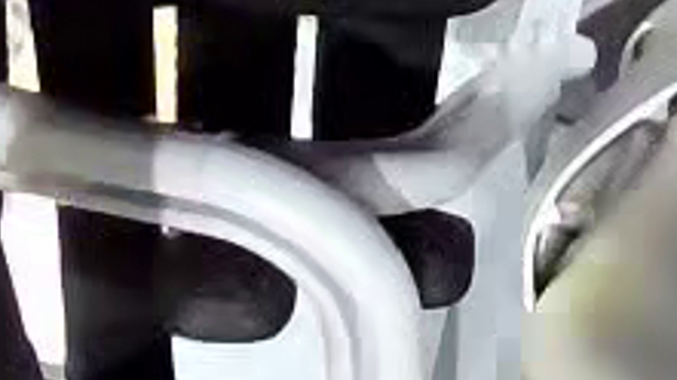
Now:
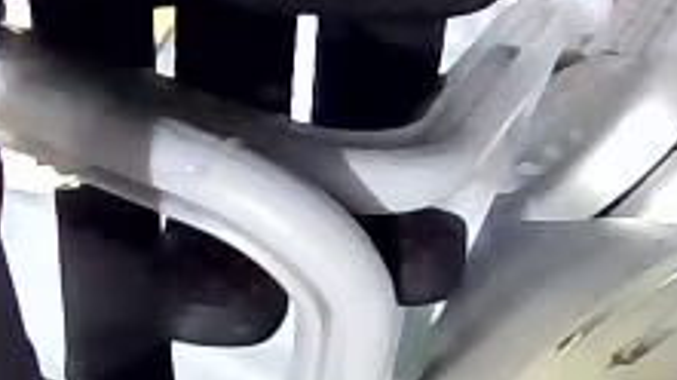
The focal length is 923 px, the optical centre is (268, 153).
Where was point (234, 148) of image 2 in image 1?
moved
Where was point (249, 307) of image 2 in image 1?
on the gripper
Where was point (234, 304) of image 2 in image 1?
on the gripper
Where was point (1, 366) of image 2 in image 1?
on the gripper
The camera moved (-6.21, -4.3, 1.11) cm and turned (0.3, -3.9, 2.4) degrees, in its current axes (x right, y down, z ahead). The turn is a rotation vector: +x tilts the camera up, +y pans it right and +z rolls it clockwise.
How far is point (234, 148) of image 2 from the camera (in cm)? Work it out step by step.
Same point in image 1: it moved, so can't triangulate
Depth by eye ~ 9.2 cm
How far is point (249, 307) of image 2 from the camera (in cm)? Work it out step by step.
Same point in image 1: it moves with the camera, so can't triangulate
Depth by eye ~ 11.3 cm
